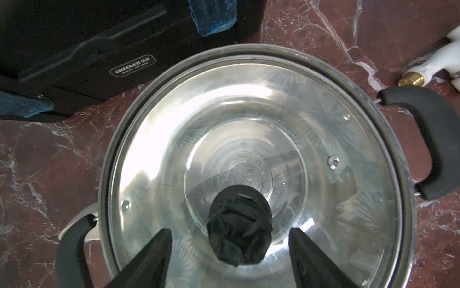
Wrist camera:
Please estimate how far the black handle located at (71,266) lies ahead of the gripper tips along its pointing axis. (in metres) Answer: Close to 0.018 m.
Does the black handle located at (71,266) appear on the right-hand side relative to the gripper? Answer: no
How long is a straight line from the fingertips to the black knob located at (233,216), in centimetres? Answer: 1.2 cm, roughly.
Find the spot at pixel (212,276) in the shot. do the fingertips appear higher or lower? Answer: The fingertips are higher in the shot.
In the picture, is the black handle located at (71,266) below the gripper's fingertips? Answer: Yes.
